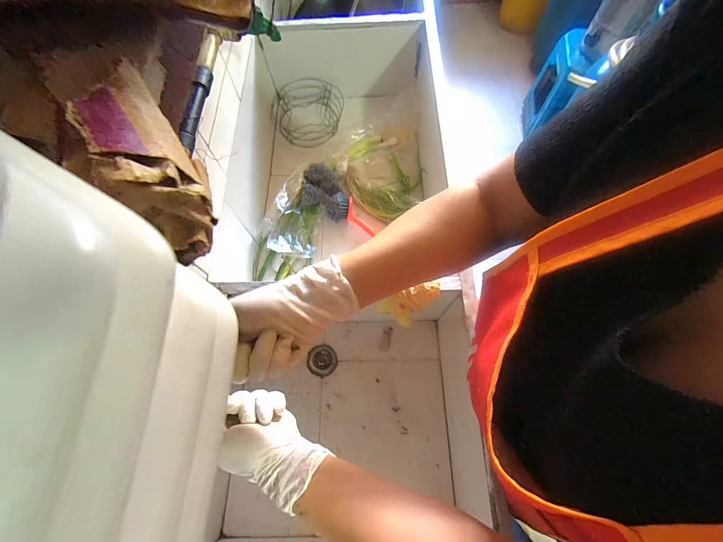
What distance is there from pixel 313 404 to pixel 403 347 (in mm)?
216

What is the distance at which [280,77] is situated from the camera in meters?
0.878

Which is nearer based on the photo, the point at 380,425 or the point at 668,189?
the point at 668,189

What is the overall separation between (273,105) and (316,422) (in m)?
0.865

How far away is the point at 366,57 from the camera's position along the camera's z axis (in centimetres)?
85.4

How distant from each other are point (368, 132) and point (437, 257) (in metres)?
0.694

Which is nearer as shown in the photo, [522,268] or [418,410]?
[522,268]

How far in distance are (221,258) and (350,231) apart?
311 millimetres

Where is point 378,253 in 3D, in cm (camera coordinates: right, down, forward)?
(1.5, -1.6, 29.1)

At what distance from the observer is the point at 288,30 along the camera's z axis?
31.34 inches

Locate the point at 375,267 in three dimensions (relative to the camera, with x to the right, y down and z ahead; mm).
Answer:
(13, -4, 290)

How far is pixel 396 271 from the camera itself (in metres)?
0.292

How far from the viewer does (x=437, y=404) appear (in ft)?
2.002

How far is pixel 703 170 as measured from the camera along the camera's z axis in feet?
0.456

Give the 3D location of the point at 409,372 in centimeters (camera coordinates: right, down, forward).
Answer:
(9.8, 20.7, 64.4)

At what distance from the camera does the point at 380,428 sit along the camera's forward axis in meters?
0.609

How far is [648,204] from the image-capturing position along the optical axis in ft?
0.509

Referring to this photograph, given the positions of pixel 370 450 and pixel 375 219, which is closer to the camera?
pixel 370 450

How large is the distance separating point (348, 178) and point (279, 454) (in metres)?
0.669

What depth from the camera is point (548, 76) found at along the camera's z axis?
4.932 feet

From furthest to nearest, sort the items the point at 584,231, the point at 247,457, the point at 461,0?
the point at 461,0
the point at 247,457
the point at 584,231

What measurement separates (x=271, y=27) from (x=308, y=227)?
1.291ft

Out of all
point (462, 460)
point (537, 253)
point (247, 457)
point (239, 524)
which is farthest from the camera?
point (239, 524)
